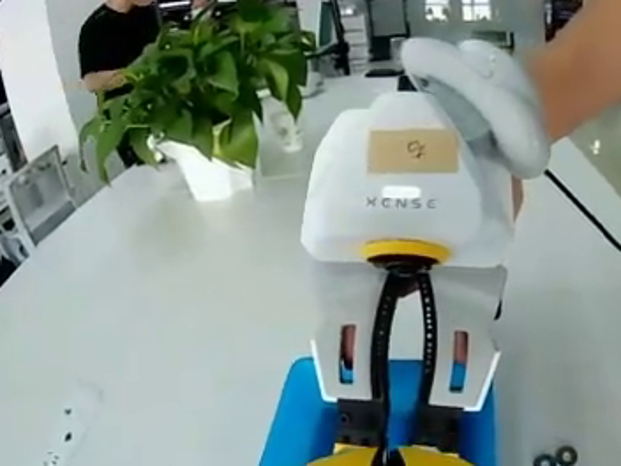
Estimate the true distance between the white pot at (205, 175) and the surface at (321, 131). Report lengths in centimeters. Round it. Just the number. 34
what depth is the white pot at (205, 175) at
Report lengths in centimeters. Round it. Just the number. 61
Quick sanity check: the surface at (191, 62) more than 26 cm out from the camera? True or false? true
Which one is closer up, the surface at (321, 131) or the surface at (339, 101)? surface at (321, 131)
